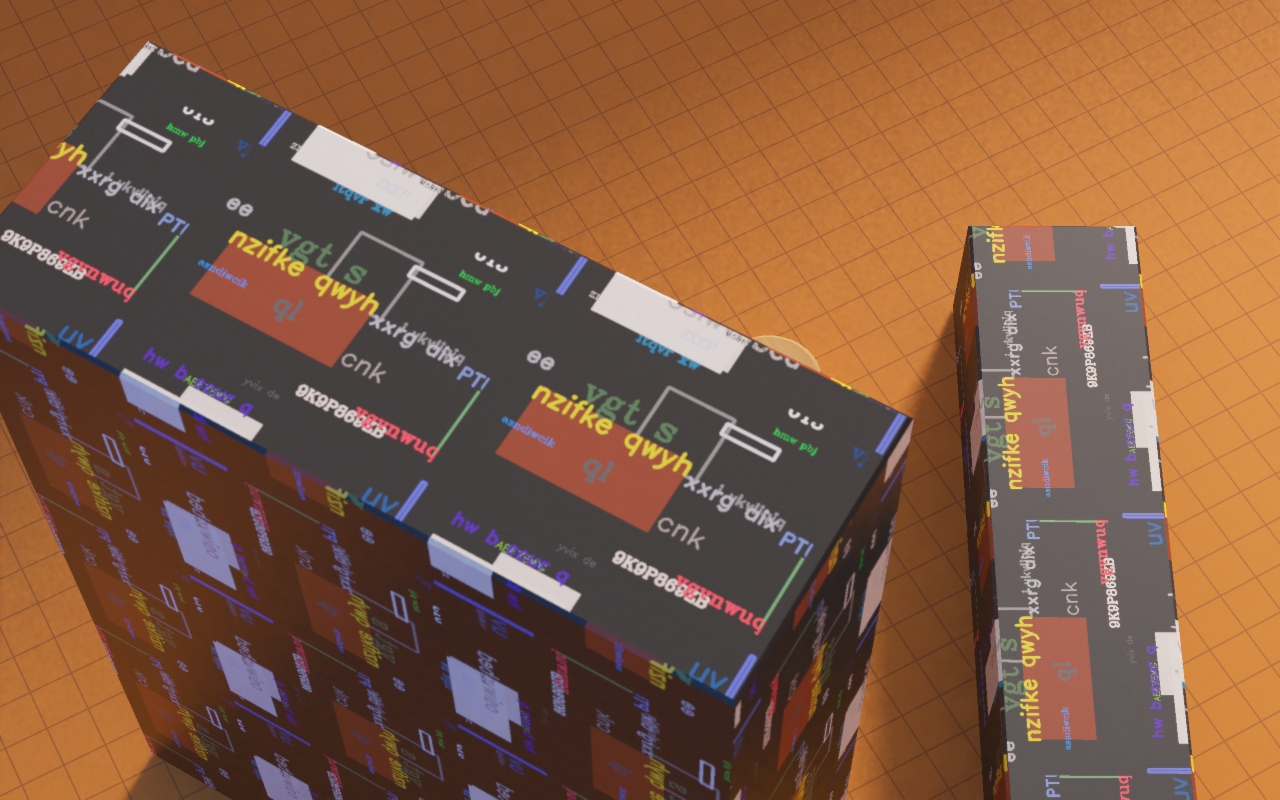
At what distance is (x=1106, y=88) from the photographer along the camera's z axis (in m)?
0.707

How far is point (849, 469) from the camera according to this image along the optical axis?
16.15 inches

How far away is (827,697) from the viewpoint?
0.470 metres

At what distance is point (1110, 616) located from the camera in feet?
1.917

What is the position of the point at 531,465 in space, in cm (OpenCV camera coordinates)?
(-1.7, 1.0, 41.1)

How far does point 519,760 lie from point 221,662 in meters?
0.083

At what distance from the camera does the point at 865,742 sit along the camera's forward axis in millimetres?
611

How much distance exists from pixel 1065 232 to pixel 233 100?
0.850ft

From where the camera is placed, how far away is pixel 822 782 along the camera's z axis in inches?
20.34

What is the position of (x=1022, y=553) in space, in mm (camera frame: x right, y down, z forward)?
(88, 35, 592)

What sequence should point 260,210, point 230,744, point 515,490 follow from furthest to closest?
point 230,744, point 260,210, point 515,490

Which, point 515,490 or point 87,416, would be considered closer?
point 515,490

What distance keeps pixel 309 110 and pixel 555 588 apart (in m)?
0.333

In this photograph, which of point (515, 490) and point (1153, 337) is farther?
point (1153, 337)

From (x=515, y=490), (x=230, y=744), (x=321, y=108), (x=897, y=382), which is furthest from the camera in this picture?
(x=321, y=108)

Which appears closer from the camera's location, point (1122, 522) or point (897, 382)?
point (1122, 522)

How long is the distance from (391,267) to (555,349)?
32 millimetres

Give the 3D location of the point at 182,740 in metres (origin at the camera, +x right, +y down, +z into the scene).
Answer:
(-0.104, 0.078, 0.585)

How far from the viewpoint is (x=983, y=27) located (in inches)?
28.27

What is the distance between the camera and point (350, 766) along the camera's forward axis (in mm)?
528

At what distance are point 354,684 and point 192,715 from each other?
9.3 cm

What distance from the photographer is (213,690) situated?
0.538 metres

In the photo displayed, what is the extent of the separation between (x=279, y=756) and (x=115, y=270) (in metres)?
0.157
